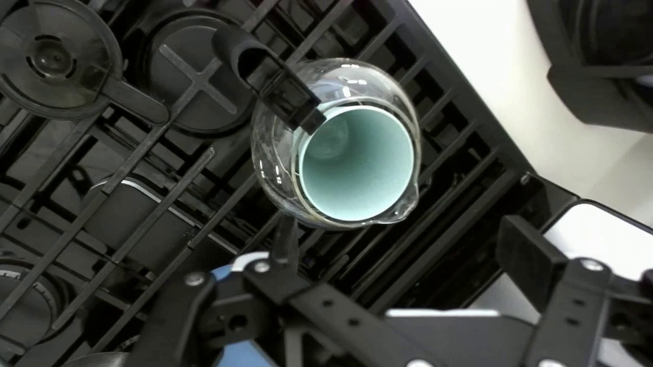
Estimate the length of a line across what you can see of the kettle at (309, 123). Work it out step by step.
Actual size ≈ 13.9 cm
Endpoints: (251, 143), (405, 92)
Size in the image = √((405 − 251)² + (143 − 92)²) = 162 px
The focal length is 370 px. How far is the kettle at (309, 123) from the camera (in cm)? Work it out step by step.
Distance from the camera = focal length × actual size ÷ size in the image = 370 × 13.9 ÷ 162 = 31.7 cm
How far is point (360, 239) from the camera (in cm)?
49.5
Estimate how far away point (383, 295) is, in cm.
51.0
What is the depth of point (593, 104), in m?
0.459
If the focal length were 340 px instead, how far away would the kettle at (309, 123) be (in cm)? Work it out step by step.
Distance from the camera = focal length × actual size ÷ size in the image = 340 × 13.9 ÷ 162 = 29.2 cm
